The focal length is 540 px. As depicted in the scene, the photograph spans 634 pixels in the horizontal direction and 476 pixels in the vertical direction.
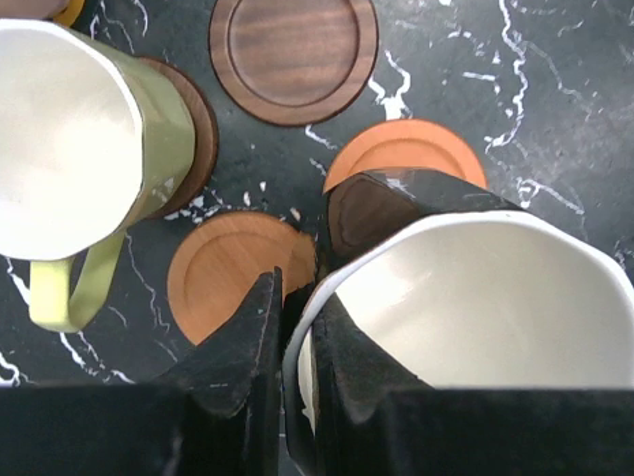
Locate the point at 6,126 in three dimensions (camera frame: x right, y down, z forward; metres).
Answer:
(-0.129, -0.046, 0.216)

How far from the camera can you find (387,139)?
286 mm

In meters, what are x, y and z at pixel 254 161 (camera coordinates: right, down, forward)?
(-0.035, -0.043, 0.297)

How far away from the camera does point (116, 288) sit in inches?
12.38

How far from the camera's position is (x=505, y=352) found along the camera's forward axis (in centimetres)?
15.8

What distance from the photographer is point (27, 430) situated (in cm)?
3.2

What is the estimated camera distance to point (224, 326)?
0.104 m

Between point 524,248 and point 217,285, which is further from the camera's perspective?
point 217,285

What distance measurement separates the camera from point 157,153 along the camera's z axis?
19.7 cm

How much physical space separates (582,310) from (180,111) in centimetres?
18.4

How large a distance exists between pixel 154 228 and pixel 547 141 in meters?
0.224

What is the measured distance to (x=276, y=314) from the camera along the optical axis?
0.114 metres

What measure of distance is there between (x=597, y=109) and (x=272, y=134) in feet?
0.577

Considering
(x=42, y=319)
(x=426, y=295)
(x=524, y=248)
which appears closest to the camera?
(x=524, y=248)

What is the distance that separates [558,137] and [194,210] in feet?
0.672

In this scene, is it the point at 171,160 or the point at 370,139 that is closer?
the point at 171,160

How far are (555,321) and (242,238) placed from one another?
192 millimetres

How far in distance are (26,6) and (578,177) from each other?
291 mm

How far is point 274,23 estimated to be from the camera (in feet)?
0.907

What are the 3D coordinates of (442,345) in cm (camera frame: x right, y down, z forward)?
(4.0, 3.5, 17.4)

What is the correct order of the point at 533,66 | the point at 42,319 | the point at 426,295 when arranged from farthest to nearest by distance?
the point at 533,66, the point at 42,319, the point at 426,295

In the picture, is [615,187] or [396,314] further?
[615,187]

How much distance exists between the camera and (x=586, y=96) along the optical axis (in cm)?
28.5
